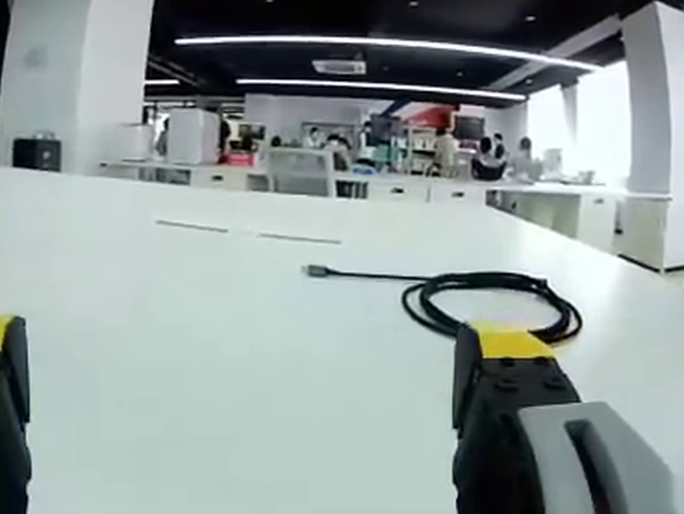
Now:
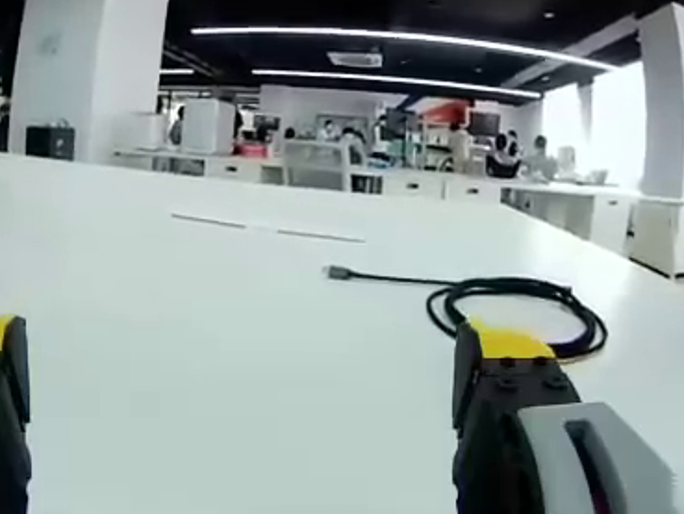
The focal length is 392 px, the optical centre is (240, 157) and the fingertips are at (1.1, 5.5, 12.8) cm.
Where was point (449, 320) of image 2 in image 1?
[427, 314]
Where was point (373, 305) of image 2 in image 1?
[354, 303]
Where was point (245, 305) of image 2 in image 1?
[229, 302]
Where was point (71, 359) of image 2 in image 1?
[65, 353]
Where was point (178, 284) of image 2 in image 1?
[164, 285]
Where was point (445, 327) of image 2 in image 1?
[424, 321]
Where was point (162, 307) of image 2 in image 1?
[149, 305]
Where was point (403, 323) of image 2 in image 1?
[384, 321]
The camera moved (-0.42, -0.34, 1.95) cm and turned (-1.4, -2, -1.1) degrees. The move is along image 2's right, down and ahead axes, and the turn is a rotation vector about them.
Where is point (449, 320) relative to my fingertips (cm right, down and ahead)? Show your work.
Same point in image 1: (427, 314)
Lens distortion: too large to triangulate
Depth by eye ~ 25.5 cm
Right of the camera ~ 16.4 cm
Down from the camera ~ 12.8 cm
Offset = (right, down, depth) - fingertips = (16.4, 12.8, 25.5) - (1.1, 5.5, 12.8) = (15.3, 7.3, 12.7) cm
Would closing now pinch that exact spot? no
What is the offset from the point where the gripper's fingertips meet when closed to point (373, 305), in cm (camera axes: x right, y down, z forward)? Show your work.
Same point in image 1: (354, 303)
Lens distortion: too large to triangulate
Depth by eye ~ 29.6 cm
Right of the camera ~ 11.1 cm
Down from the camera ~ 12.3 cm
Offset = (right, down, depth) - fingertips = (11.1, 12.3, 29.6) - (1.1, 5.5, 12.8) = (10.0, 6.8, 16.8) cm
Would closing now pinch that exact spot? no
